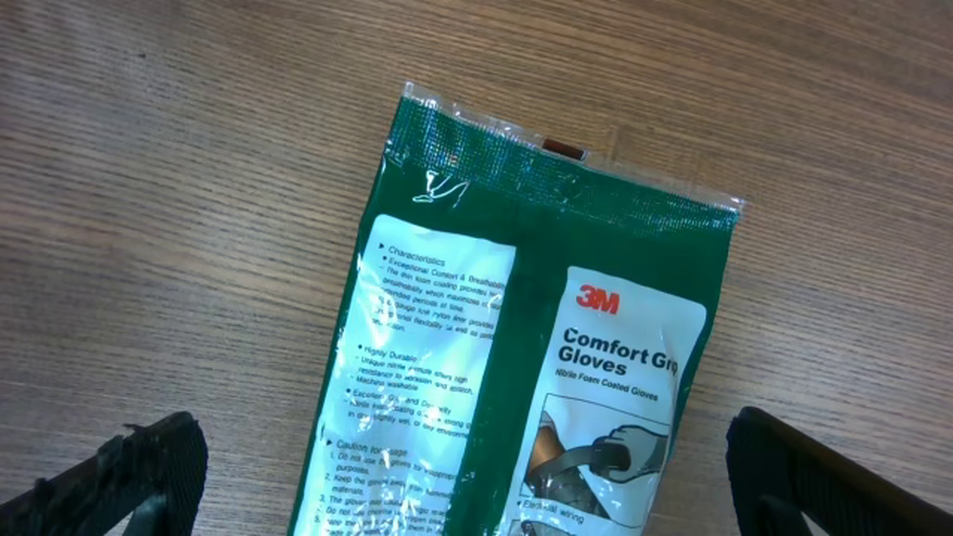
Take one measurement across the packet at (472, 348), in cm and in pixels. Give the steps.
True span ≈ 13.0 cm
Edge pixels: (341, 306), (679, 415)
Span in pixels = √((679 - 341)² + (415 - 306)²) = 355 px
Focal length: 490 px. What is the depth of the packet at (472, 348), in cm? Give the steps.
Depth = focal length · true span / span in pixels = 490 · 13.0 / 355 = 17.9 cm
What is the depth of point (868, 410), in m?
0.208
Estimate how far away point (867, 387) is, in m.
0.208
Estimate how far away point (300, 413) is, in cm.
17.4
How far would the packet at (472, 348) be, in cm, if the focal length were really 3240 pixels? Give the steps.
Depth = focal length · true span / span in pixels = 3240 · 13.0 / 355 = 118.6 cm
